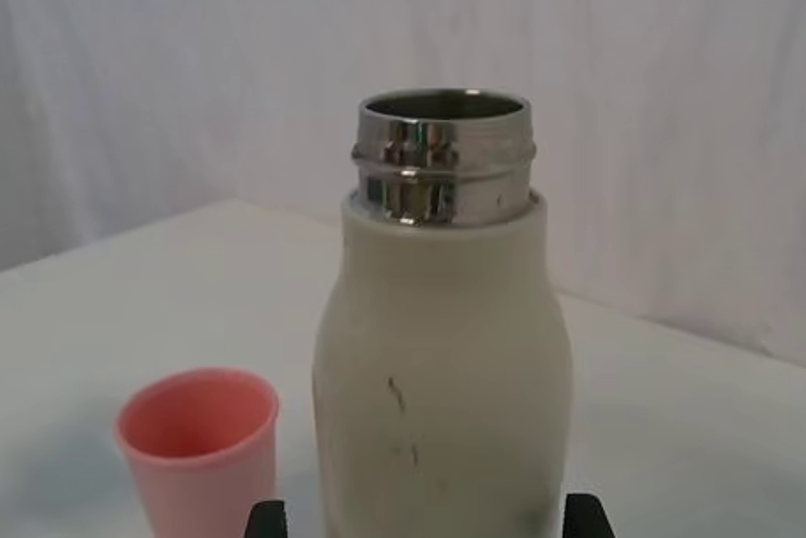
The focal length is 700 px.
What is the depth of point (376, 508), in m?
0.17
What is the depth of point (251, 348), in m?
0.52
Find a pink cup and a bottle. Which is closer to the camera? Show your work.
Pink cup: pixel (194, 434), depth ≈ 32.7 cm
Bottle: pixel (441, 350), depth ≈ 15.2 cm
Depths: 15.2 < 32.7
Answer: bottle
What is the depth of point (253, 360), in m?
0.50
